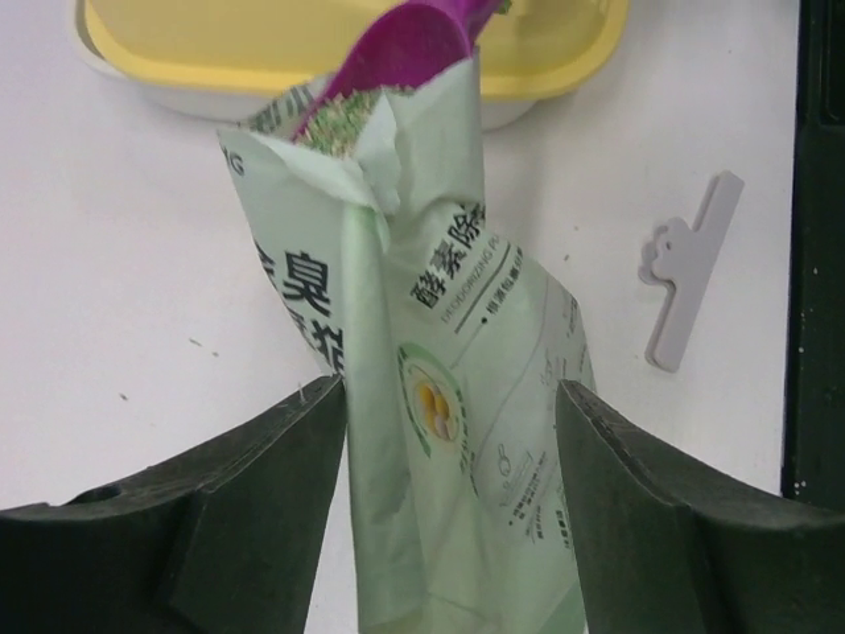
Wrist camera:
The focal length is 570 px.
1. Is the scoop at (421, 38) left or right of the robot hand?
left
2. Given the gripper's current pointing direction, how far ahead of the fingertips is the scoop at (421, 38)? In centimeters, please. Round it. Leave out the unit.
15
